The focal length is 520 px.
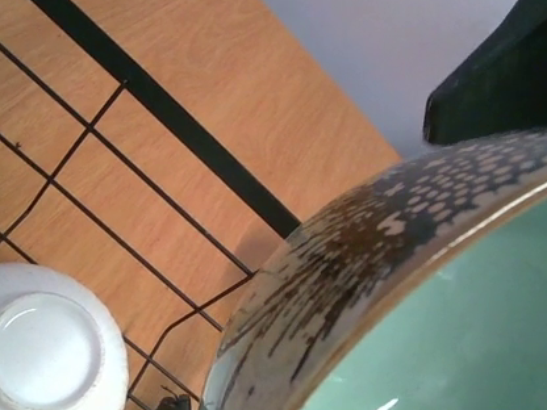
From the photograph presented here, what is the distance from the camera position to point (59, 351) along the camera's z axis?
21.2 cm

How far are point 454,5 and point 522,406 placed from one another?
629 mm

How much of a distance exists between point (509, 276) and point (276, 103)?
48.9 cm

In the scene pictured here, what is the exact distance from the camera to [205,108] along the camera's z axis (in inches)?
19.82

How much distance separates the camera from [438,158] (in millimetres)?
83

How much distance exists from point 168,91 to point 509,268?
1.326 feet

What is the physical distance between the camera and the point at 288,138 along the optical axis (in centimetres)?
57.7

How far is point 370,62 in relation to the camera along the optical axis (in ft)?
2.398

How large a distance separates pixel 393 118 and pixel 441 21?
0.138 metres

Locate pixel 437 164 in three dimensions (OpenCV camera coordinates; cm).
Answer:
(2.4, -0.6, 7.9)

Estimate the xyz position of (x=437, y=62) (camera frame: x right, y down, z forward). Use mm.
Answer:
(209, -183, 707)

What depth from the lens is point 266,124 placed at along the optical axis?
56.0 cm

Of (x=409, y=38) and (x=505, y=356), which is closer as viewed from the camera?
(x=505, y=356)

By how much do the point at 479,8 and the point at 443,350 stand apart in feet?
2.066

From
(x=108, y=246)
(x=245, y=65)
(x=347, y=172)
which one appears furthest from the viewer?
(x=347, y=172)

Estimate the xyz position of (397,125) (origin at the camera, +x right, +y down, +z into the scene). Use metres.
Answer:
(0.174, -0.111, 0.765)

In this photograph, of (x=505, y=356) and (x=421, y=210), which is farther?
(x=505, y=356)

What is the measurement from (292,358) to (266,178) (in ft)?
1.506

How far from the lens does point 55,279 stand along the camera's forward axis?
23.5 centimetres

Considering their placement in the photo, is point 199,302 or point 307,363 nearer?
point 307,363

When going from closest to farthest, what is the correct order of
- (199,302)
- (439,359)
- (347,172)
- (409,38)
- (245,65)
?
(439,359)
(199,302)
(245,65)
(347,172)
(409,38)

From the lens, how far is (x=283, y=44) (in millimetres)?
669

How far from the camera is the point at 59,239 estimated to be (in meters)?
0.332
